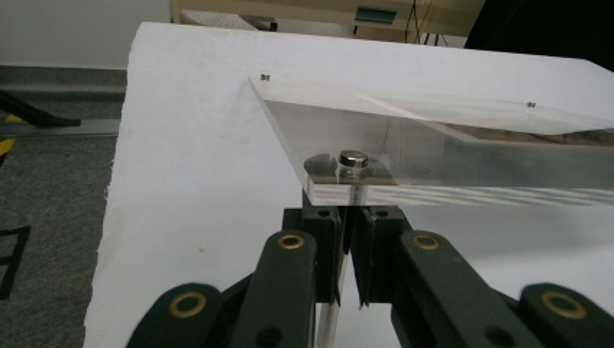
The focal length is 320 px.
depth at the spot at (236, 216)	18 cm
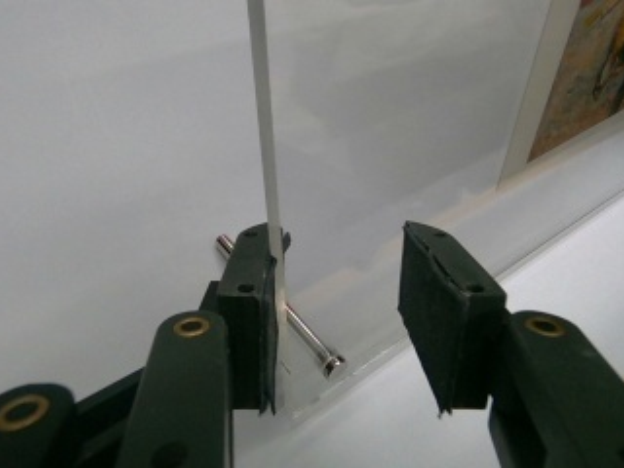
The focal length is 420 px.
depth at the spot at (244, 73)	22 cm
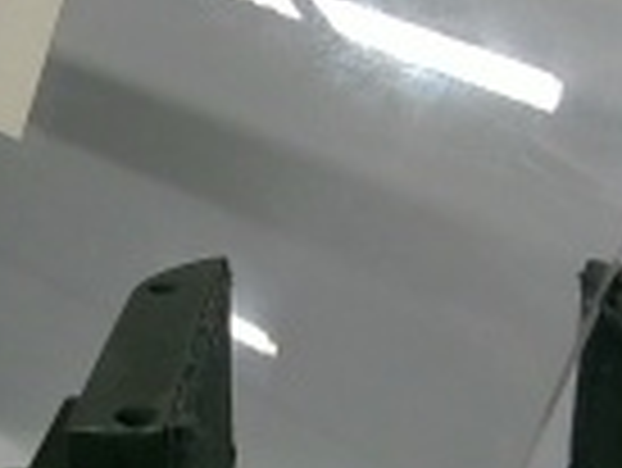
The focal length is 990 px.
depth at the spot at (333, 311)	20 cm
